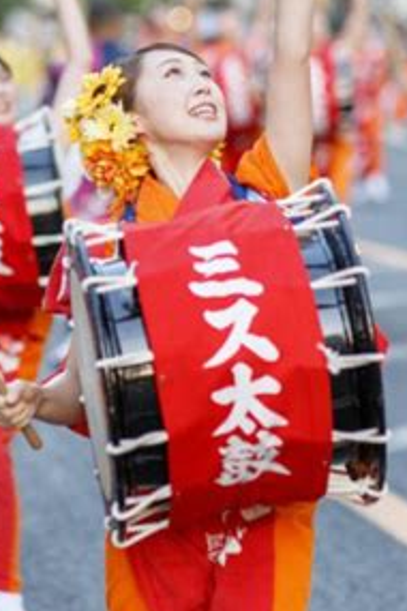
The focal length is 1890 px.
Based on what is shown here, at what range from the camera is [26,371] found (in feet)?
19.1

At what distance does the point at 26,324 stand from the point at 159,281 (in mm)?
2486

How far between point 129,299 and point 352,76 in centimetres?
1061

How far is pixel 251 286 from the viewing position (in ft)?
10.9

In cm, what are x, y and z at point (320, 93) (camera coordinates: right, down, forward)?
(80, -146, 1301)

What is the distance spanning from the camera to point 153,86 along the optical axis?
148 inches

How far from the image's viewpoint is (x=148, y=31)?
16.2 meters

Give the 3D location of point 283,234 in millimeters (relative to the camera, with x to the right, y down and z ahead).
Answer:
(144, -127, 3396)

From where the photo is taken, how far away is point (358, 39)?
37.8 ft

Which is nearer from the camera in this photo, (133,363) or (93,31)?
(133,363)

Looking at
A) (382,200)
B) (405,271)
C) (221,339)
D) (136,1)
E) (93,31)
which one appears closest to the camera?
(221,339)

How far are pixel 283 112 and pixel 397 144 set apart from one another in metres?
26.8

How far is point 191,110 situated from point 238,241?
0.44 m

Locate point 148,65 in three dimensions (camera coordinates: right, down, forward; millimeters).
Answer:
(-111, -487, 3823)

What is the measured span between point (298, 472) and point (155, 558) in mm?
406

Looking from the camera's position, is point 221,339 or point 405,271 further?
point 405,271

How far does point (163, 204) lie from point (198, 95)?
225mm

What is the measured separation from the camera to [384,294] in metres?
12.8

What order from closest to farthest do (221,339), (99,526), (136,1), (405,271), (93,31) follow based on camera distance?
(221,339) < (99,526) < (93,31) < (405,271) < (136,1)

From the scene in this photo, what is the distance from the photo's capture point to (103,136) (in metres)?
3.75

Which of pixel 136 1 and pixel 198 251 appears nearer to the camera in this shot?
pixel 198 251

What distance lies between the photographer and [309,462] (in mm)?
3400

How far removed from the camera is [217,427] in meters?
3.33
